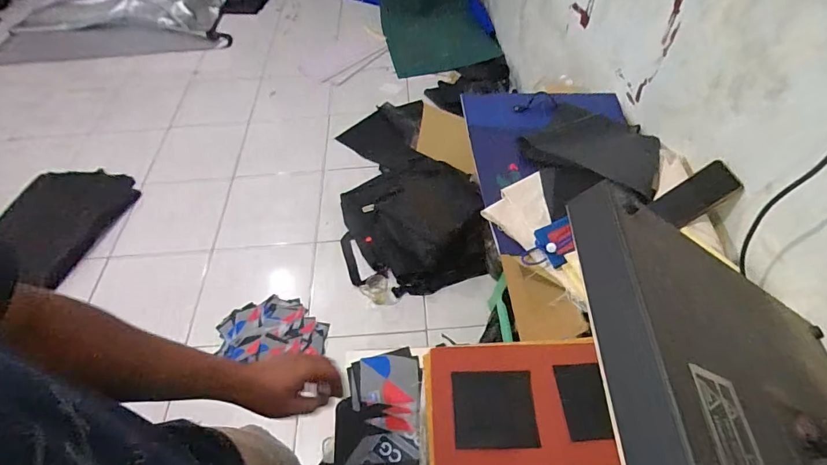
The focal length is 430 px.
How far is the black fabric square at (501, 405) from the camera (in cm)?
53.0
